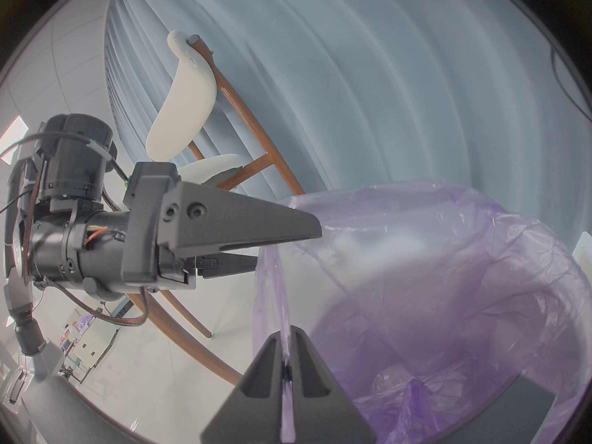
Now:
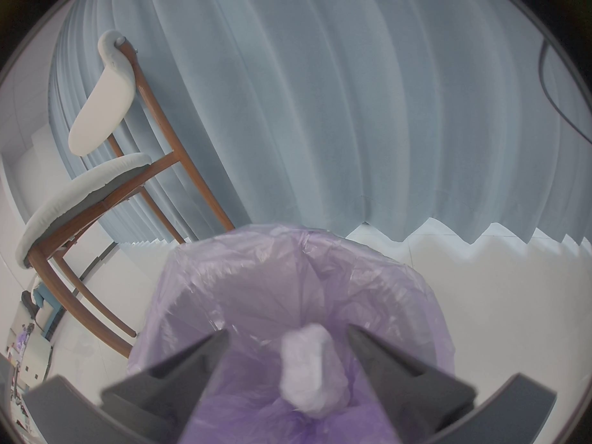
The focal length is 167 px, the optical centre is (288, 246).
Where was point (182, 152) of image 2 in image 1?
[276, 154]
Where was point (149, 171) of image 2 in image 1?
[242, 174]
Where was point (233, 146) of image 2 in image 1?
[334, 146]
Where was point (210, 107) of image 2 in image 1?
[307, 104]
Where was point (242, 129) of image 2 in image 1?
[344, 128]
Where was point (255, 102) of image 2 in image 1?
[354, 98]
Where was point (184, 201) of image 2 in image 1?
hidden
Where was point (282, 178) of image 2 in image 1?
[386, 182]
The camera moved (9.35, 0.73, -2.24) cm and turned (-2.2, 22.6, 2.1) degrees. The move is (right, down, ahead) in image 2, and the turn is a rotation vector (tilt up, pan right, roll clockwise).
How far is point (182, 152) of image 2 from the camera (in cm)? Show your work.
Match in image 1: (276, 154)
Lens distortion: too large to triangulate
Depth ≈ 32.8 cm
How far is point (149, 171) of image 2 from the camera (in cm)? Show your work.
Match in image 1: (242, 174)
Lens distortion: too large to triangulate
Depth ≈ 30.4 cm
